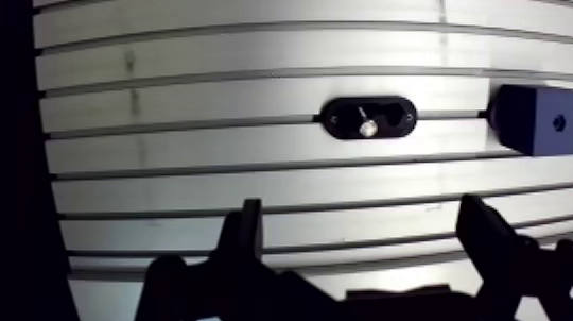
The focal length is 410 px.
The depth at the black oval holder seen at column 395, row 118 is 42.2 centimeters.
When point column 524, row 302 and the slotted table seen at column 215, row 85 are compared by camera distance, the farther is point column 524, row 302.
Looking at the blue block seen at column 531, row 117 and point column 454, row 258, the one further back is point column 454, row 258.
